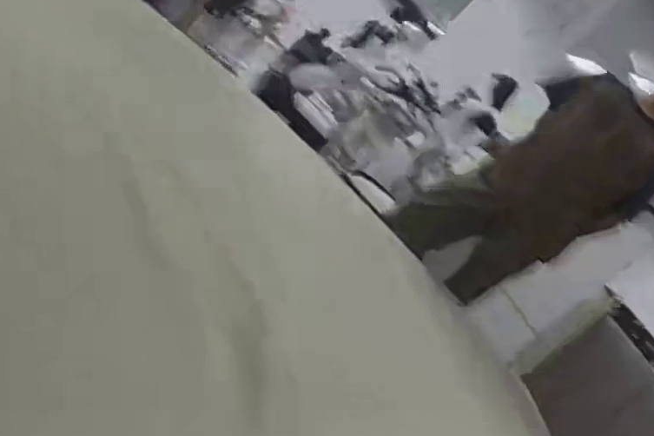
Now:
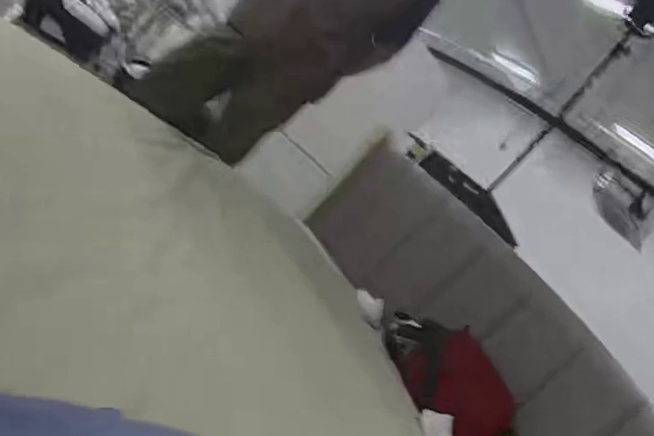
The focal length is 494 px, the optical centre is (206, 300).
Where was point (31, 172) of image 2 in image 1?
[401, 346]
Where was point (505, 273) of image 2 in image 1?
out of view
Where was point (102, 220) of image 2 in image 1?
[442, 394]
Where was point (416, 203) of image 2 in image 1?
[628, 380]
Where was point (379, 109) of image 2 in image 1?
[582, 257]
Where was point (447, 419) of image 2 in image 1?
out of view
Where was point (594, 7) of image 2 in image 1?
out of view
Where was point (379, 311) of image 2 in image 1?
out of view
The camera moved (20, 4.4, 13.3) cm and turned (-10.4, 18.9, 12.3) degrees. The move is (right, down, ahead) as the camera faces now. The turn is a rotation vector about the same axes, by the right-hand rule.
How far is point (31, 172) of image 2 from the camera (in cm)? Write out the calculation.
In image 1: (401, 346)
Lens distortion: too large to triangulate
Depth by eye: about 44.2 cm
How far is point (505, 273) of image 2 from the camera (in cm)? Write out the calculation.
In image 1: out of view, so can't triangulate
Depth by eye: about 95.2 cm
